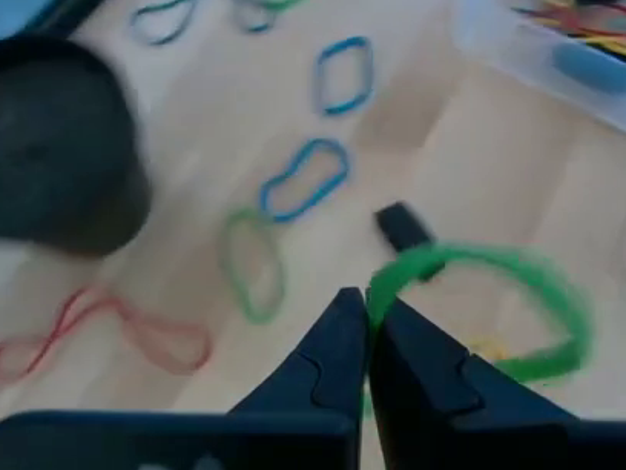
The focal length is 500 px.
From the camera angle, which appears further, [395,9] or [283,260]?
[395,9]

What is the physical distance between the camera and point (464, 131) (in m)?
0.35

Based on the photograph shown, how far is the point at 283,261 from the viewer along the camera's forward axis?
323 mm

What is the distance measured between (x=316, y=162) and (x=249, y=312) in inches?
4.49

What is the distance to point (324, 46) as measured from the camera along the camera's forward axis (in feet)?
1.25

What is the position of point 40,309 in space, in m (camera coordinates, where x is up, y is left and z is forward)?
(-0.048, 0.174, 0.313)

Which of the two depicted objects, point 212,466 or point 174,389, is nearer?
point 212,466

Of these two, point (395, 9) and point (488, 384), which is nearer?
point (488, 384)

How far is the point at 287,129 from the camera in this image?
357 mm

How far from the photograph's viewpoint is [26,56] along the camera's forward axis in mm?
273

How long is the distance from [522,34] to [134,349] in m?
0.33

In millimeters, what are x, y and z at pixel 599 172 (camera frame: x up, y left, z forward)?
(43, -196, 342)

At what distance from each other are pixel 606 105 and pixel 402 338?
34.2cm

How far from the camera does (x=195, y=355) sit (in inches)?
11.92

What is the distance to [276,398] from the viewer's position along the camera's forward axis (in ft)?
0.20

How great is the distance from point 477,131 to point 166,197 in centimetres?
22.4

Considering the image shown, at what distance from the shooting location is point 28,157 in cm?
25.8

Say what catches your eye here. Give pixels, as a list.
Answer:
- thin floppy green rubber band (482, 307)
